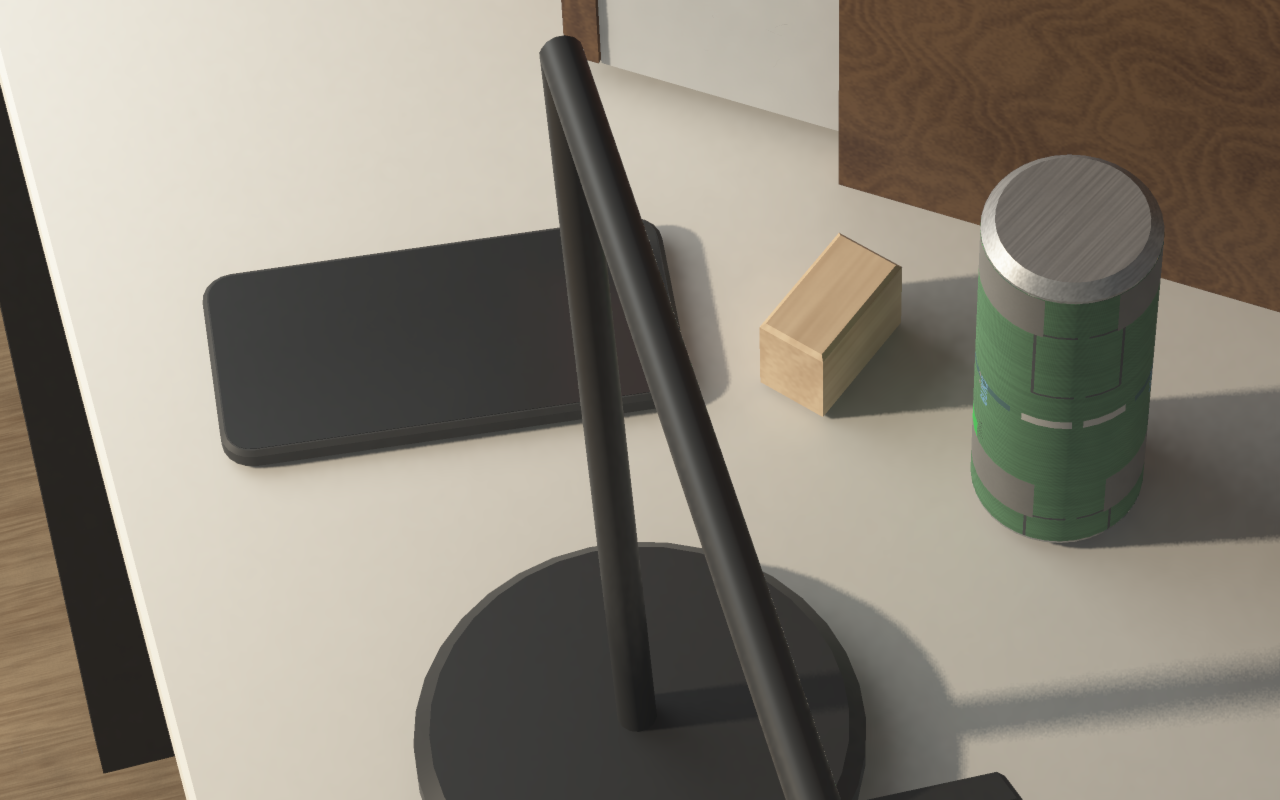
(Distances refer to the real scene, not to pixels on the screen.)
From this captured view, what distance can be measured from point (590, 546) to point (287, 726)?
0.362 ft

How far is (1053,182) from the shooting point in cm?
153.6

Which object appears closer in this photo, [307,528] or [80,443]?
[307,528]

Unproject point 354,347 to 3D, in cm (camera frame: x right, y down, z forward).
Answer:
(-9.0, -1.6, 166.4)

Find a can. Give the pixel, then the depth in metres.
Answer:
(1064, 346), 1.535 metres

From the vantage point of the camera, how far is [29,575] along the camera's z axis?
2.627 m

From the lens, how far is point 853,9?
5.346ft

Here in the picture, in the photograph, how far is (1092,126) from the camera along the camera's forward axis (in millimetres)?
1631

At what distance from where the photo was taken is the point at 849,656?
1604 mm

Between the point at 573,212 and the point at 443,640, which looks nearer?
the point at 573,212

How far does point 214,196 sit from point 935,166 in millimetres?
233

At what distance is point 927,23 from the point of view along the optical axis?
5.319 feet

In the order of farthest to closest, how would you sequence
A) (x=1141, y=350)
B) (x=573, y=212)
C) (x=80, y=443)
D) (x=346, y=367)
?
(x=80, y=443) → (x=346, y=367) → (x=1141, y=350) → (x=573, y=212)

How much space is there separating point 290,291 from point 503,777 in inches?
7.80

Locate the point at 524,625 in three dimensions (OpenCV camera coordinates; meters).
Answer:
(-0.035, 0.068, 1.593)

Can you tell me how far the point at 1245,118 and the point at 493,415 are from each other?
250 mm

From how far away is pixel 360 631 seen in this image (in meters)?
1.614

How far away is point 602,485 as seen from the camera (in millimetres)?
1503
